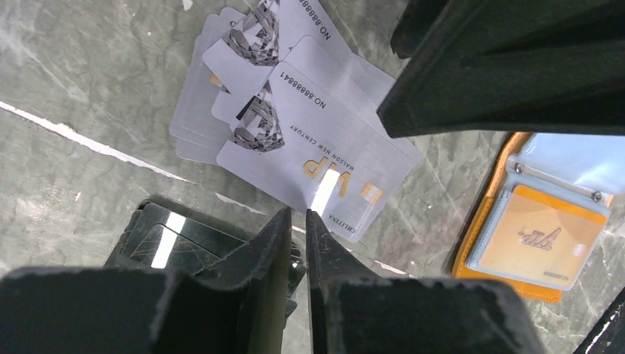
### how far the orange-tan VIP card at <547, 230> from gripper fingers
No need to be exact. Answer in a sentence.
The fingertips are 6 inches from the orange-tan VIP card at <547, 230>.

